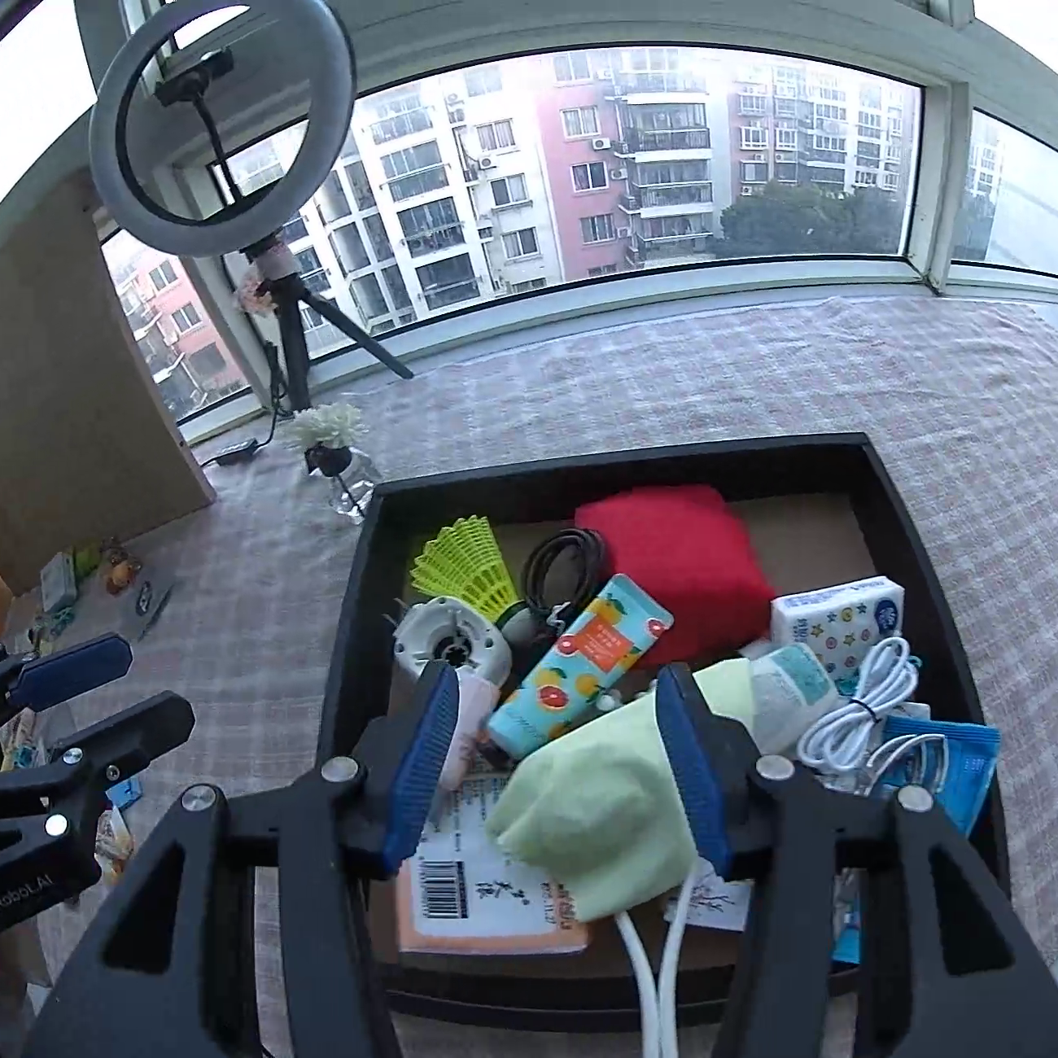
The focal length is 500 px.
If the camera photo were rotated 360 degrees, which side of the tissue pack would the fruit-print tube appear on: right or left?
left
If the photo were rotated 180 degrees, would the fruit-print tube be to the right or left of the tissue pack?
right
